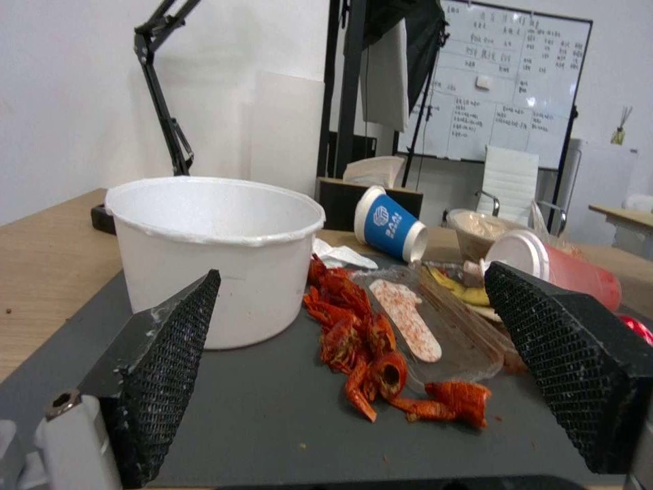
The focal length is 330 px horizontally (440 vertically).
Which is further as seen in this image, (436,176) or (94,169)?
(436,176)

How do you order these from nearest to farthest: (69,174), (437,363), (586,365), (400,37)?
(586,365) < (437,363) < (69,174) < (400,37)

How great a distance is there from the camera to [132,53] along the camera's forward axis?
0.69 metres

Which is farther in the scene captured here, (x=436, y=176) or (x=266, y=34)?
(x=436, y=176)

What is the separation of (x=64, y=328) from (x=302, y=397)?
238 mm

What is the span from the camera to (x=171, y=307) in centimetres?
9.6

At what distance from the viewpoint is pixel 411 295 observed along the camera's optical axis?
0.42 meters

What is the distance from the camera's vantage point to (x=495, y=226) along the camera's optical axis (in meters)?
0.64

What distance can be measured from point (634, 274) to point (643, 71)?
2.92m

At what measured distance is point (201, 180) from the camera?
17.60 inches

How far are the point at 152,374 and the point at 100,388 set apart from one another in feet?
0.04

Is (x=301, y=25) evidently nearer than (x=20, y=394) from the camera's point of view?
No

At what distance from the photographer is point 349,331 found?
32.5 cm

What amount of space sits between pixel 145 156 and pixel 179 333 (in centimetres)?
79.0

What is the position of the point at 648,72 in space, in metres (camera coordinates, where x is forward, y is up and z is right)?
(2.612, 1.066, 2.581)

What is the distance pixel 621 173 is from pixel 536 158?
2.891ft

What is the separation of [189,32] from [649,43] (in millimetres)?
3461

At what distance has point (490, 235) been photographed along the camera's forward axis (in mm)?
619

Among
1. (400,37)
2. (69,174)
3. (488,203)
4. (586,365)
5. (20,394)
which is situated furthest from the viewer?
(488,203)

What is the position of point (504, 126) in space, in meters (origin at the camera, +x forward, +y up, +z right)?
(2.664, 0.755, 1.456)

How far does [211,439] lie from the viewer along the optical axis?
231 mm

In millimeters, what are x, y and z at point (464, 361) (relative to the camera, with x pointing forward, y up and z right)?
(330, -83, 139)

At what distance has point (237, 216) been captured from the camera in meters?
0.47
